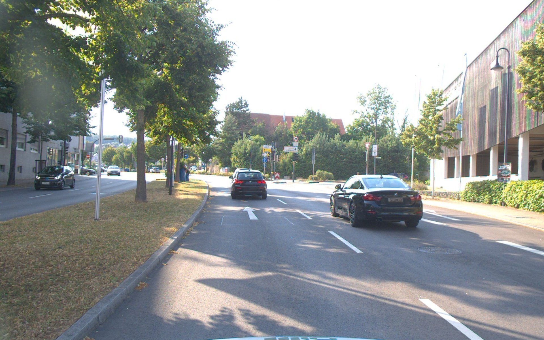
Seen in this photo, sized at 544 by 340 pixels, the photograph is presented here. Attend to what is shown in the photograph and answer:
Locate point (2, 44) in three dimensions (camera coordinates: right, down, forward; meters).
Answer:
(-4.83, -2.06, 8.06)

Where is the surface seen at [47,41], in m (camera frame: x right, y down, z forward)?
(-3.52, -1.84, 7.03)

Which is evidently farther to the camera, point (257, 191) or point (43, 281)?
point (257, 191)

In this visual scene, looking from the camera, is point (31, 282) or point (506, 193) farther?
point (506, 193)

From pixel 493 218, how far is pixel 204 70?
10938 mm

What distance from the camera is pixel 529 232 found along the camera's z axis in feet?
38.4

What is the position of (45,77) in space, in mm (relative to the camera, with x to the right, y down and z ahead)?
(-3684, -1362, 7302)

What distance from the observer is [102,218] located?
12.7 m

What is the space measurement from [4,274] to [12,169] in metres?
35.4

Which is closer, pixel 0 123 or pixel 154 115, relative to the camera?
pixel 154 115

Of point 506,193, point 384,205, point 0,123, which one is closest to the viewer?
point 384,205

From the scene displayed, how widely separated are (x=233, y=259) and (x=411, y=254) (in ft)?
11.0

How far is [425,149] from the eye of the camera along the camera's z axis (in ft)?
81.5

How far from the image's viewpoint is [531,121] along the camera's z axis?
20.4 m

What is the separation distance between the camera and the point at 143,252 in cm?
747

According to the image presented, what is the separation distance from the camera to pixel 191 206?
54.5 feet

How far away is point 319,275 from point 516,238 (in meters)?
6.35

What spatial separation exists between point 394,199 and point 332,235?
205 centimetres

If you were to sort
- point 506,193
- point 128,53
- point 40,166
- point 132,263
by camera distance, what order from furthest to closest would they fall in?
point 40,166, point 506,193, point 128,53, point 132,263

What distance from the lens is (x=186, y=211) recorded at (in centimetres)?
1477

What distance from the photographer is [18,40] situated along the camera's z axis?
7550 millimetres

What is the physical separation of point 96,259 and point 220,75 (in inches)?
412

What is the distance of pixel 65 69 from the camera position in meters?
6.61
